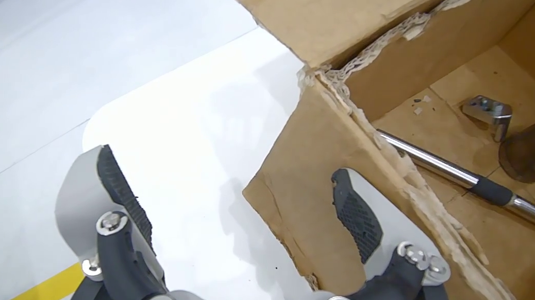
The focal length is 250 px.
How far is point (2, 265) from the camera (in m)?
0.940
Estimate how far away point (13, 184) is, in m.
1.069
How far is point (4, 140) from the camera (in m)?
1.166
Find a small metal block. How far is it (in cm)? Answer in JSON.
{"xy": [488, 113], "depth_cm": 23.5}
